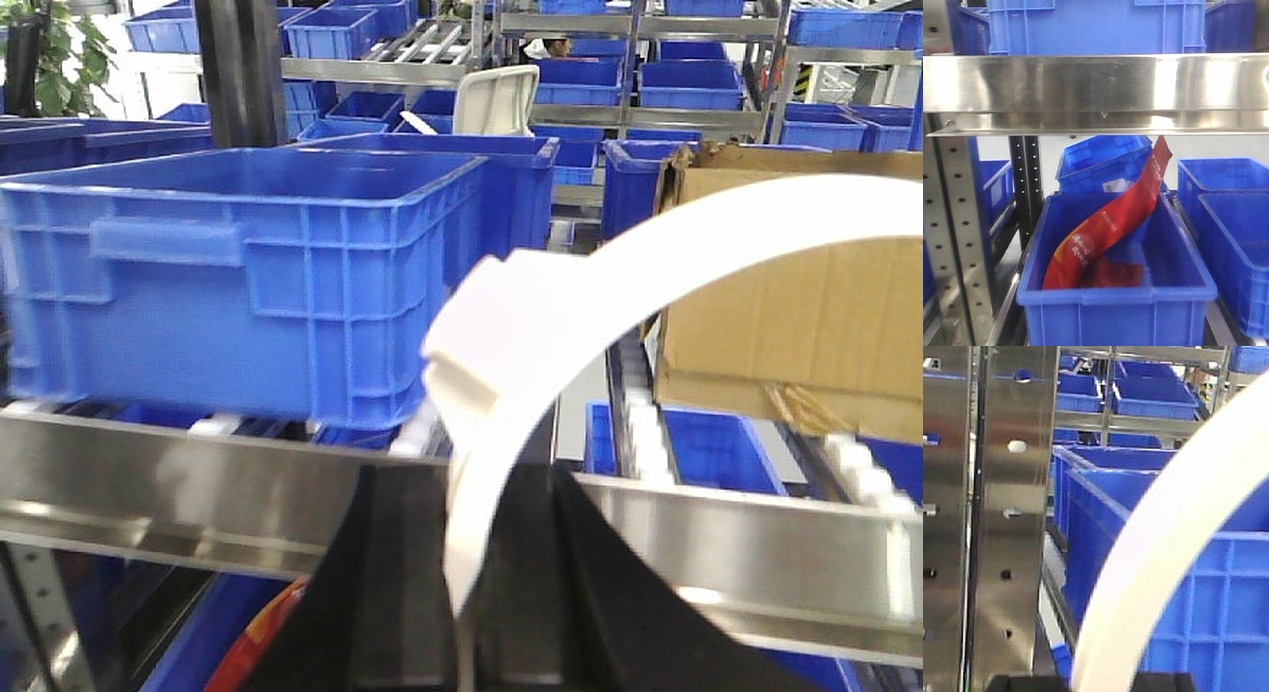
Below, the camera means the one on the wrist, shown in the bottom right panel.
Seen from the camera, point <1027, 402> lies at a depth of 0.452 meters.
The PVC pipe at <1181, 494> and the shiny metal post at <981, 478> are 0.374 meters apart.
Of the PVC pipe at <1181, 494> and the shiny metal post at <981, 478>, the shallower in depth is the PVC pipe.
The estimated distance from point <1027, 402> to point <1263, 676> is 0.270 meters.
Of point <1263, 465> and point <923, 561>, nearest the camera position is point <1263, 465>.
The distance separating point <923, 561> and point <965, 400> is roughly 0.116 meters.
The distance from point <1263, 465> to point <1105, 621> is 0.032 meters.
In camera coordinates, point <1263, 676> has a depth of 0.506 meters.
